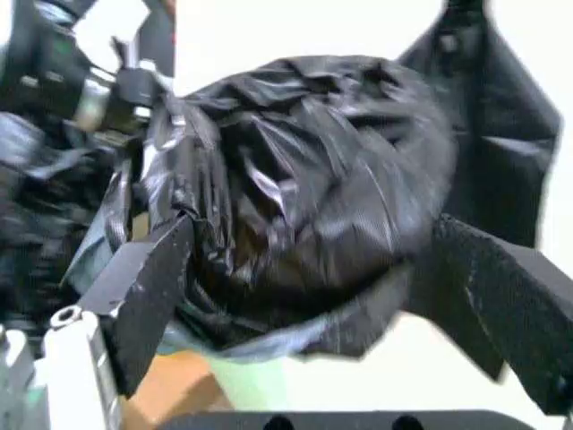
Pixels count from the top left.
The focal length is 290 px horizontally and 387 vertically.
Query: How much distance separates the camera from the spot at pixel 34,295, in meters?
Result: It's roughly 0.574 meters from the lens.
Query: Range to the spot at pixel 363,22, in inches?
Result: 19.4 inches or so.
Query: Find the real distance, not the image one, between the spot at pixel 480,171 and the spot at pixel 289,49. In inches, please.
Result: approx 14.8 inches
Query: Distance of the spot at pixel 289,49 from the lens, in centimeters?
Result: It's about 57.5 centimeters away.
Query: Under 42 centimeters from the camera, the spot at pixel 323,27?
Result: no
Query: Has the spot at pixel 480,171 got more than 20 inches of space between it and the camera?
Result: no
